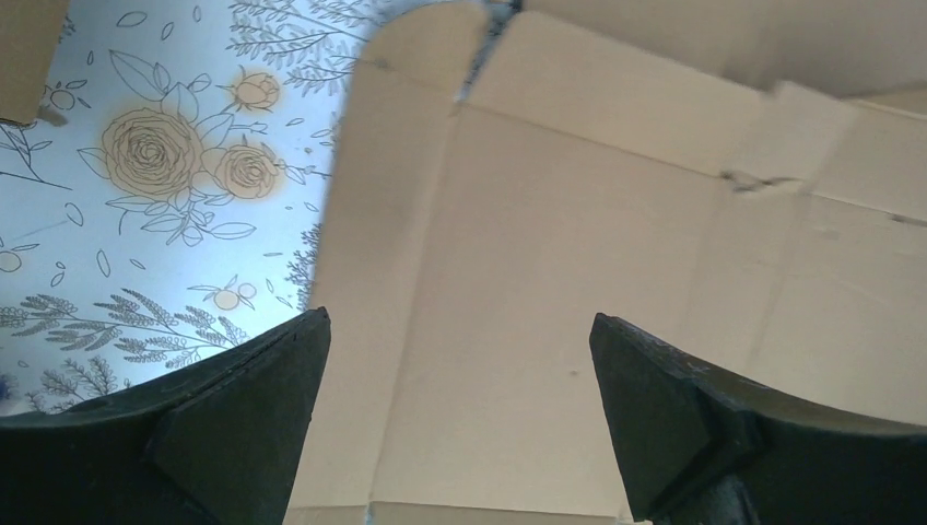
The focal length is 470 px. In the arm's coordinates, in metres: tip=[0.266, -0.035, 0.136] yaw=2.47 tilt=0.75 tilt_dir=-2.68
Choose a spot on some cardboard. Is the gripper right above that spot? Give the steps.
Cardboard: pixel (687, 202)
Spot straight below the gripper: (378, 257)
Error right in the picture ≈ 0.204 m
Error up in the picture ≈ 0.028 m
Picture right, in the arm's axes = (cos(yaw), sin(yaw)) = (cos(2.47), sin(2.47)) = (-0.783, 0.622)
Picture up, in the arm's axes = (-sin(yaw), cos(yaw)) = (-0.622, -0.783)
Move = error right * picture right + error up * picture up = 0.204 * (-0.783, 0.622) + 0.028 * (-0.622, -0.783) = (-0.177, 0.105) m
New position = tip + move = (0.266, -0.035) + (-0.177, 0.105) = (0.089, 0.070) m
Distance to move = sqrt((-0.177)^2 + 0.105^2) = 0.206 m
Lined up (within 0.02 m)? 0.206 >= 0.02, so no
